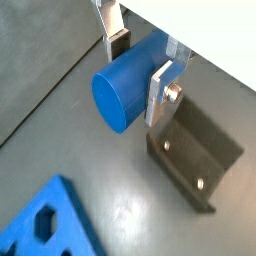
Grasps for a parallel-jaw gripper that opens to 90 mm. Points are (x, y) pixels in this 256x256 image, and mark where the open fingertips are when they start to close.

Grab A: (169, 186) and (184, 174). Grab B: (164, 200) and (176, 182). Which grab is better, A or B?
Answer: A

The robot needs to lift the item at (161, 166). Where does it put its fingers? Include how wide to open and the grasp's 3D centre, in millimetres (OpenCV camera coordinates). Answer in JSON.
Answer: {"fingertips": [[167, 185], [179, 168]], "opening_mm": 29, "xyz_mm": [82, 60, 262]}

